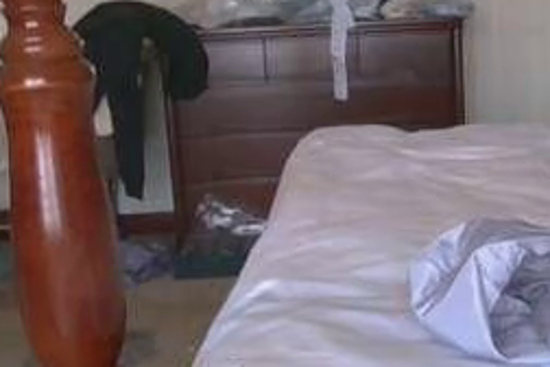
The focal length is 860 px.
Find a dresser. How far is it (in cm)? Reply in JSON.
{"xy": [236, 134], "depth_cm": 337.3}
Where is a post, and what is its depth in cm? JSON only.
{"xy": [62, 234], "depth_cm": 78.4}
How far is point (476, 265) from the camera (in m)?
0.581
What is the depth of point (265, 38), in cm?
330.7
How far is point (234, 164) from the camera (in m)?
3.394
